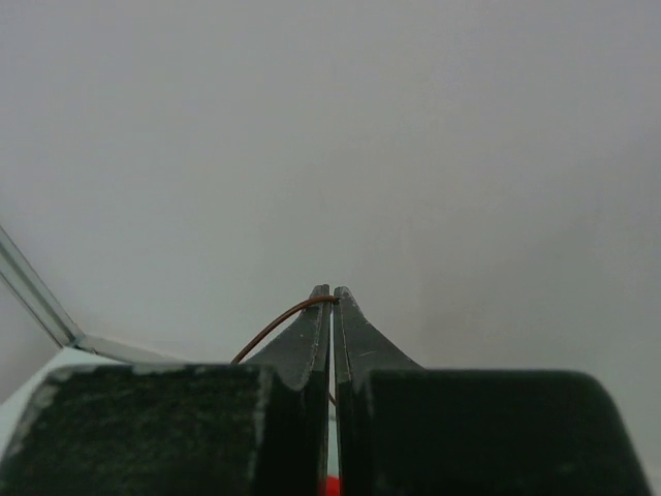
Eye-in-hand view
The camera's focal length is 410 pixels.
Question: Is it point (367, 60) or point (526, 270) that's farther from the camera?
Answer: Point (526, 270)

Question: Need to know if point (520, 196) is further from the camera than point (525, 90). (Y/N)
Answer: Y

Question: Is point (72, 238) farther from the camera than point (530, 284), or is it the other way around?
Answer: Point (72, 238)

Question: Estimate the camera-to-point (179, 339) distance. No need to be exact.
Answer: Approximately 53 cm

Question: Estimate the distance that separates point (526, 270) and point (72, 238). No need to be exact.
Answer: Approximately 48 cm

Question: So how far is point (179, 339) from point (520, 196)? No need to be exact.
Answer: Approximately 45 cm

